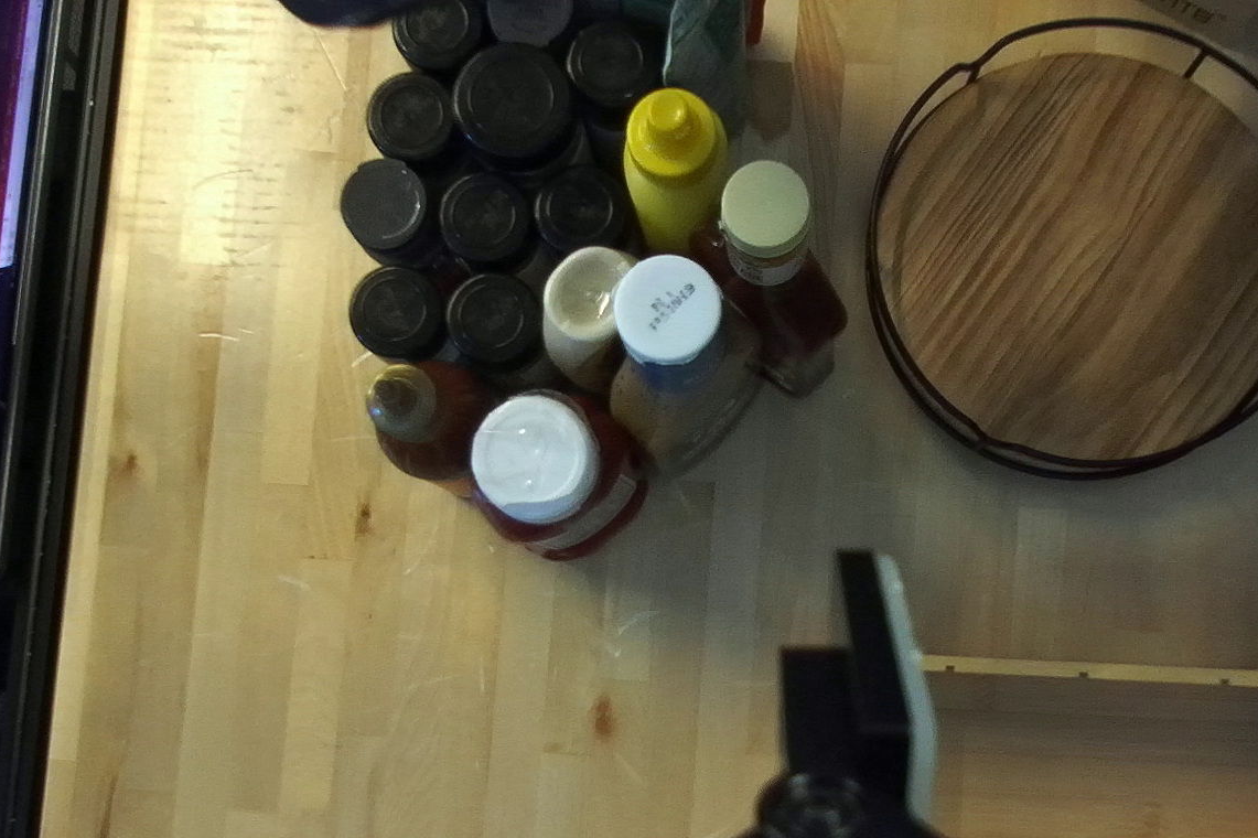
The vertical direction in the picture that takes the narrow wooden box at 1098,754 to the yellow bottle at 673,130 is up.
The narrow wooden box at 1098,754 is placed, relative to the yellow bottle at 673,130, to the right in this shot.
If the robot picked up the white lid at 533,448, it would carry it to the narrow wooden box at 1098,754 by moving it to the right in the frame.
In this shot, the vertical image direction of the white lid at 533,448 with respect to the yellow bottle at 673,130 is down.
